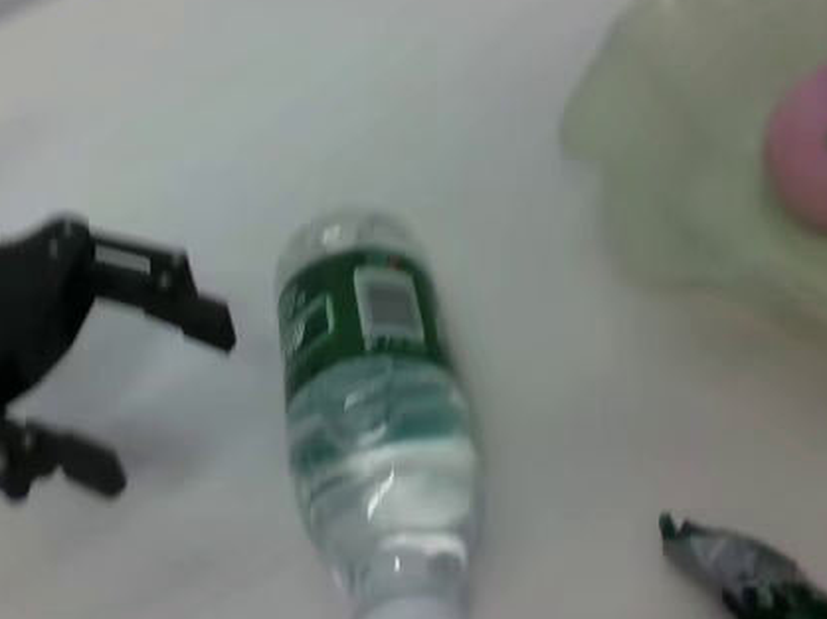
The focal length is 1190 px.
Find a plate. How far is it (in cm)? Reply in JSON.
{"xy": [667, 159], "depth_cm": 44.2}
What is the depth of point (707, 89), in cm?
47.1
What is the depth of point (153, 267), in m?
0.39
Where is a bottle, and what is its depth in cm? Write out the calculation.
Location: (380, 443)
Endpoints: (290, 464), (479, 450)
Apparent size = √((479 - 290)² + (464 - 450)²) = 190 px
Actual size ≈ 5.9 cm
Depth = focal length × actual size / apparent size = 1190 × 5.9 / 190 = 37.0 cm
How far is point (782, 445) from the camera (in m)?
0.38
